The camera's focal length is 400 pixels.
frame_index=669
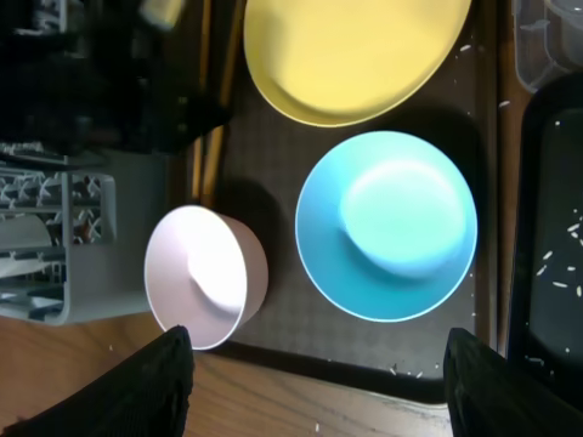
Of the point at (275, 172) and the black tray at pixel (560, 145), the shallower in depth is the black tray at pixel (560, 145).
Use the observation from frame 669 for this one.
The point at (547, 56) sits 230 millimetres from the camera.
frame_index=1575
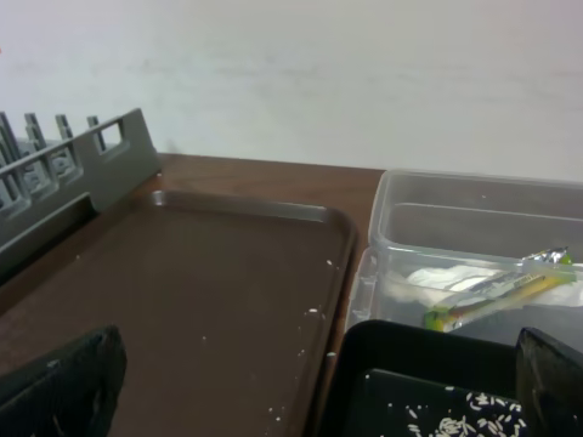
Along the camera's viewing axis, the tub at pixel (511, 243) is 352 millimetres out.
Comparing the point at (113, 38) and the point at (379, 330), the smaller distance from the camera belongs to the point at (379, 330).
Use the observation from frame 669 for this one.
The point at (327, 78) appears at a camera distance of 314 millimetres.
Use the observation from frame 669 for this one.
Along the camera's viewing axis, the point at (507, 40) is 244 millimetres out.
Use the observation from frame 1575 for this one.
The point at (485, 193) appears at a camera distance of 340 millimetres.
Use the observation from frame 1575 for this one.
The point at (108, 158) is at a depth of 524 millimetres.
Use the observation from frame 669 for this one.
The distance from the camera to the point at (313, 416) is 326 millimetres.
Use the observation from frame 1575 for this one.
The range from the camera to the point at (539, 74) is 484 millimetres.
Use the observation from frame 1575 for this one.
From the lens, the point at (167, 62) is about 617 millimetres away.
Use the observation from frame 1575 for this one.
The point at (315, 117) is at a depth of 594 millimetres.
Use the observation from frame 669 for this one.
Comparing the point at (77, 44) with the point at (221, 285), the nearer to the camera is the point at (77, 44).
